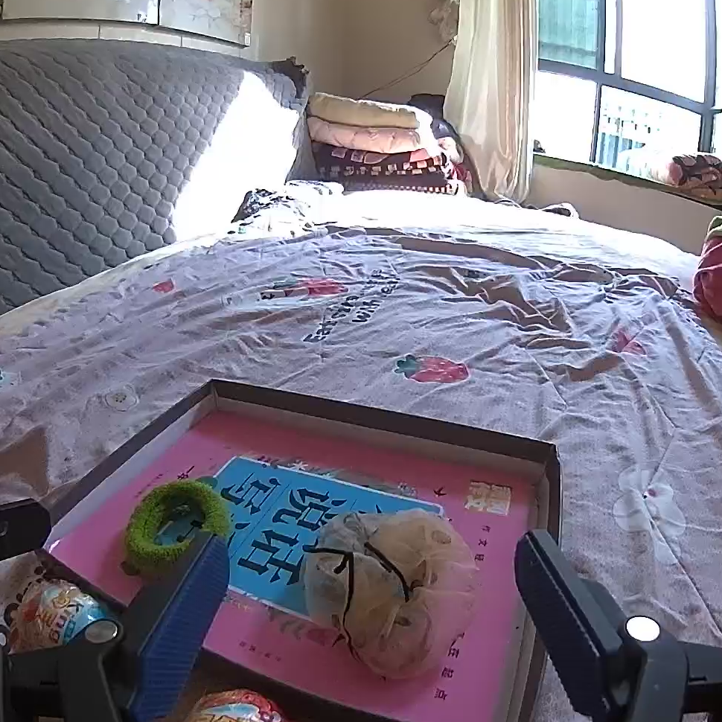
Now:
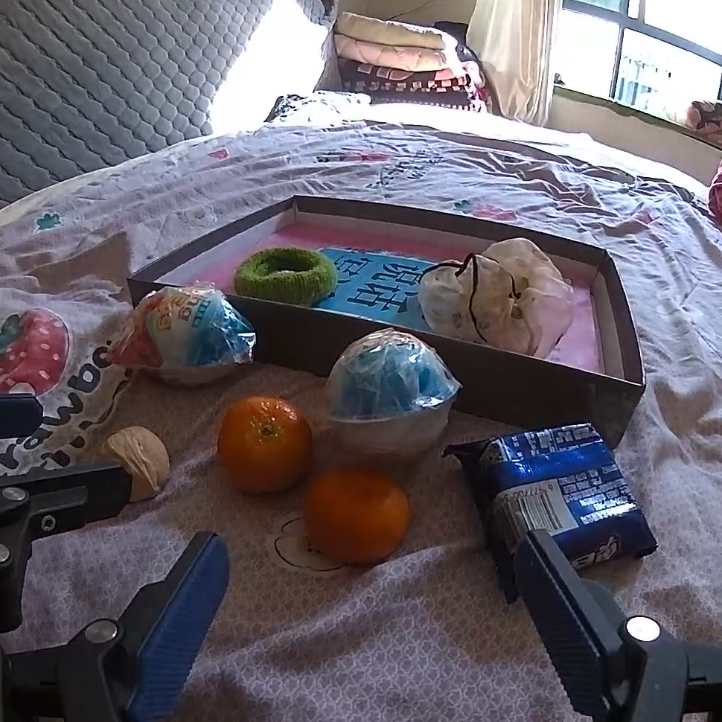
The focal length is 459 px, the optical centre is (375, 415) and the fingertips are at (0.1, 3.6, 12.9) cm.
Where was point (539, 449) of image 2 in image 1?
out of view
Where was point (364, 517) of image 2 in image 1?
out of view
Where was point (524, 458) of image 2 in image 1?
out of view
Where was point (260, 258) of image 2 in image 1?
[154, 501]
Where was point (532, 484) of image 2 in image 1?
out of view
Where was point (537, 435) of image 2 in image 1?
out of view
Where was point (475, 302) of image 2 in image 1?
[349, 618]
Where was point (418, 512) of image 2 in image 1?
out of view
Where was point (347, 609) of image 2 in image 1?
out of view
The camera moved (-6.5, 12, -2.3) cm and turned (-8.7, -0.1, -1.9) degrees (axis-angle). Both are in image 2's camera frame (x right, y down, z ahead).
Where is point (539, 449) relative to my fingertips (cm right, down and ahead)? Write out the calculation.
In image 1: out of view, so can't triangulate
Depth by eye ≈ 16.7 cm
Right of the camera ≈ 6.3 cm
Down from the camera ≈ 1.3 cm
From the fingertips = (right, down, depth) - fingertips = (6.3, 1.3, 16.7) - (0.1, 3.6, 12.9) = (6.2, -2.3, 3.8) cm
Between the fingers? no
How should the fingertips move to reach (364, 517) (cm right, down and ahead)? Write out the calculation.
In image 1: out of view, so can't triangulate
Depth by eye ≈ 15.4 cm
Right of the camera = (x - centre x) * depth / focal length = (364 - 375) * 15.4 / 459 = -0.4 cm
Down from the camera = (y - centre y) * depth / focal length = (517 - 415) * 15.4 / 459 = 3.4 cm
From the fingertips = (right, down, depth) - fingertips = (-0.4, 3.4, 15.4) - (0.1, 3.6, 12.9) = (-0.5, -0.2, 2.5) cm
Between the fingers? no
